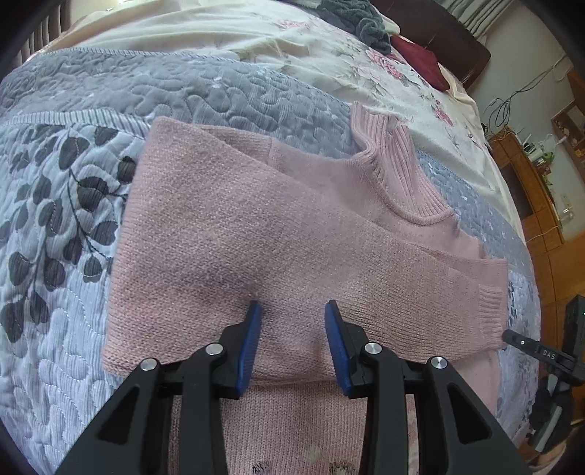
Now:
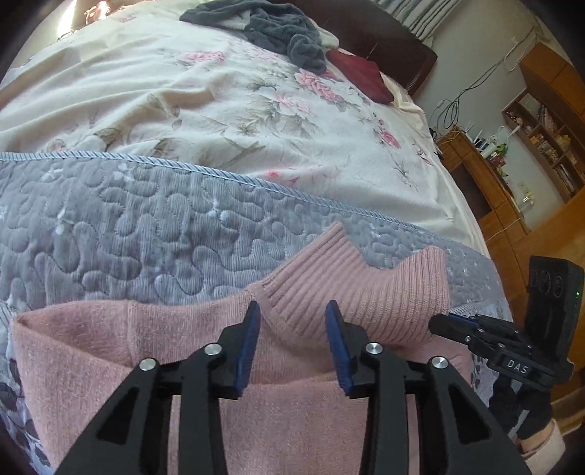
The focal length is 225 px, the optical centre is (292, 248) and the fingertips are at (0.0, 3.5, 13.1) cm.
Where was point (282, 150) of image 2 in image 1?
[367, 94]
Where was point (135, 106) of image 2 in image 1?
[258, 41]
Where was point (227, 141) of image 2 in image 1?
[331, 78]
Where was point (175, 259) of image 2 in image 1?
[303, 128]
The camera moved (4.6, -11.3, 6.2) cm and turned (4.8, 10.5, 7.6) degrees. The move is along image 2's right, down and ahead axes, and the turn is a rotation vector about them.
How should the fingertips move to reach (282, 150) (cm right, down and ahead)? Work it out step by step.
In image 1: (367, 94)
Lens distortion: too large to triangulate
Depth by eye ≈ 25.3 cm
Right of the camera ≈ -1.2 cm
Down from the camera ≈ -11.9 cm
Offset = (right, down, depth) − fingertips = (-1.2, -11.9, 25.3) − (0.0, 3.5, 13.1) = (-1.2, -15.4, 12.2) cm
Between the fingers? no
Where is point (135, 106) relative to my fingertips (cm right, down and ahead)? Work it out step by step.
In image 1: (258, 41)
Lens distortion: too large to triangulate
Depth by eye ≈ 16.6 cm
Right of the camera ≈ -17.5 cm
Down from the camera ≈ -15.9 cm
Offset = (right, down, depth) − fingertips = (-17.5, -15.9, 16.6) − (0.0, 3.5, 13.1) = (-17.5, -19.4, 3.5) cm
Between the fingers? no
